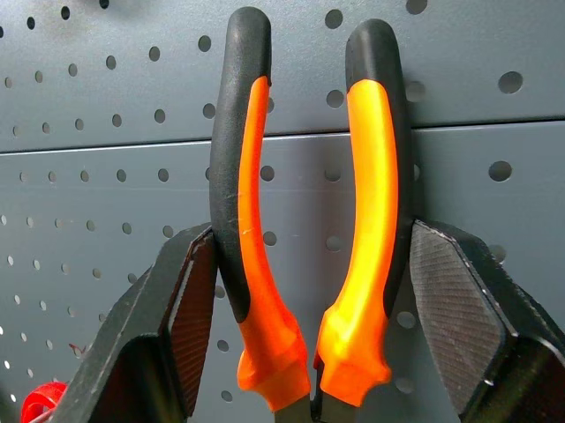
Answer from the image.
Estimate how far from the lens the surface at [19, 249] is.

22.1 cm

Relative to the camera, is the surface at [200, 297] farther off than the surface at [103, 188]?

No

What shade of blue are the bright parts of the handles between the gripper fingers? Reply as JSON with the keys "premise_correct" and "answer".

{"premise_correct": false, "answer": "The bright parts of the handles are orange, not blue."}

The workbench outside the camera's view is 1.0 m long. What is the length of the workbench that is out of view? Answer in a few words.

1.0 m

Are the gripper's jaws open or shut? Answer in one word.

Open

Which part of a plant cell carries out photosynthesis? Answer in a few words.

The chloroplast

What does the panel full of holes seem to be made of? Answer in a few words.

Painted metal

